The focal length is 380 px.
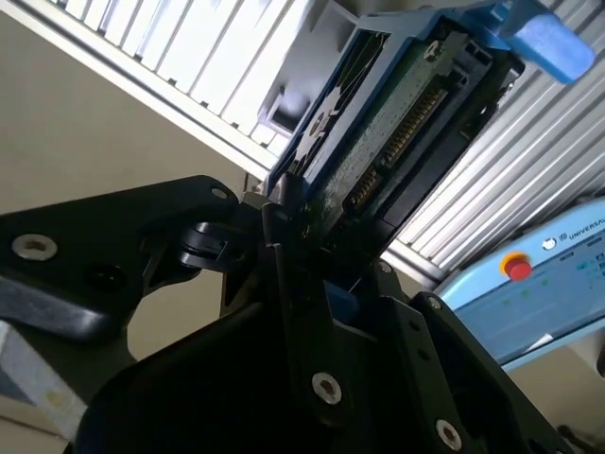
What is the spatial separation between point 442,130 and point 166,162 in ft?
1.349

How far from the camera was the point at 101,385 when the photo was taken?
6.1cm

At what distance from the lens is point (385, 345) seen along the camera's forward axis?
0.092 meters

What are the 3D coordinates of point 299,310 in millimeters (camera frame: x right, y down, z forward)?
(0, 19, 83)

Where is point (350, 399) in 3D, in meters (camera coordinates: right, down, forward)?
(0.009, 0.032, 0.068)

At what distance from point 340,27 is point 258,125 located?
0.441ft

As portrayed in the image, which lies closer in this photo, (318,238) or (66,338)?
(66,338)

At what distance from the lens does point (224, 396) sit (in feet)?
0.214

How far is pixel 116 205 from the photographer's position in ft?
0.287

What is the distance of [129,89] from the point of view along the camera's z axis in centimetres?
41.1

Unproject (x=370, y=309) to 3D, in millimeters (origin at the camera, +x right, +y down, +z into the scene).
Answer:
(21, 25, 112)

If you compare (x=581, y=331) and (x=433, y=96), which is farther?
(x=581, y=331)

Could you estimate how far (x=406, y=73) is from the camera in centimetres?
12.0

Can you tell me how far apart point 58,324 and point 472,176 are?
474 mm

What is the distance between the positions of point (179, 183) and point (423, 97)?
7.4 cm

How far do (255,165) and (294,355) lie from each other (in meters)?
0.397

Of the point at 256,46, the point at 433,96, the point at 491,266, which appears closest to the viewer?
the point at 433,96

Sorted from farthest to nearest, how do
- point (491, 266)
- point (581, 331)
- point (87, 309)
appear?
point (581, 331)
point (491, 266)
point (87, 309)

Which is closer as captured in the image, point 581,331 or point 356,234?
point 356,234

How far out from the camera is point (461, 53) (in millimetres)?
100

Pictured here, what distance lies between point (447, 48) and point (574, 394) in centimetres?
234.0

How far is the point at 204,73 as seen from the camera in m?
0.403

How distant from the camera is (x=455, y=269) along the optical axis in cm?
52.9
